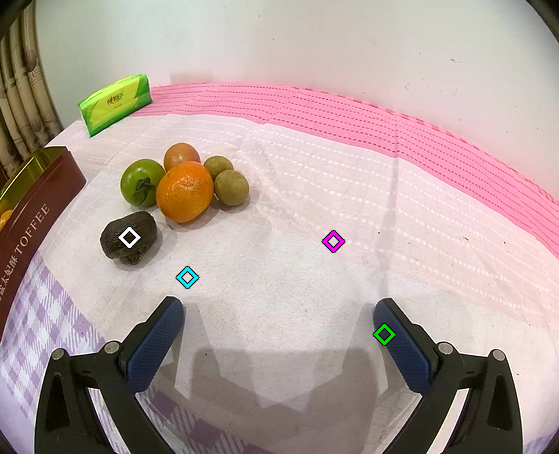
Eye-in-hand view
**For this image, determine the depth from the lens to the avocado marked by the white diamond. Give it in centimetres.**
10.8

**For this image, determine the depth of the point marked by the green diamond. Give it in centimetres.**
9.1

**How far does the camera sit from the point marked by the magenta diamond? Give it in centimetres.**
13.6

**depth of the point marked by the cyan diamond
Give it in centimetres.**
12.0

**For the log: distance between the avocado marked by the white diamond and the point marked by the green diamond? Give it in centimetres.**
14.4

